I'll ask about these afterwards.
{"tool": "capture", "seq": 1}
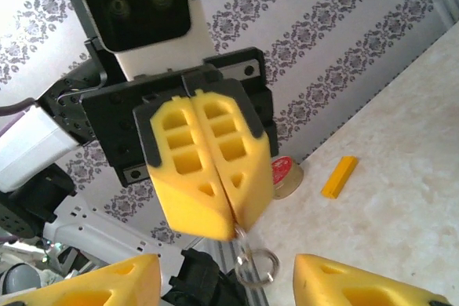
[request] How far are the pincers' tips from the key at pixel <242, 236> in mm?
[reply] 20 mm
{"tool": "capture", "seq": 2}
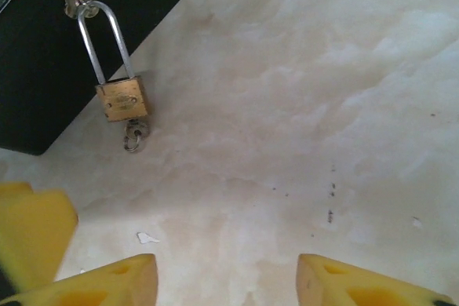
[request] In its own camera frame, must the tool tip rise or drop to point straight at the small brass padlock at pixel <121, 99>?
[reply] up
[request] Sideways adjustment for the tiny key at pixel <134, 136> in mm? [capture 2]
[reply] 64 mm to the left
